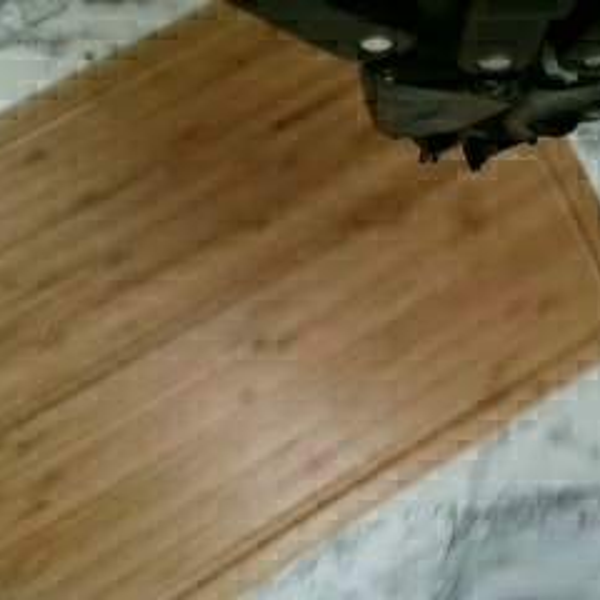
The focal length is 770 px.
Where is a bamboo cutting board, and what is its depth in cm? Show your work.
Pixel: (188, 316)
Endpoints: (97, 66), (341, 525)
Apparent span = √((341 − 97)² + (525 − 66)²) = 520 px
Real span ≈ 29.8 cm
Depth = focal length × real span ÷ apparent span = 770 × 29.8 ÷ 520 = 44.1 cm
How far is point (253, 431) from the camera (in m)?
0.42
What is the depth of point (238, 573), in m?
0.41
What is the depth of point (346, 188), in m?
0.45
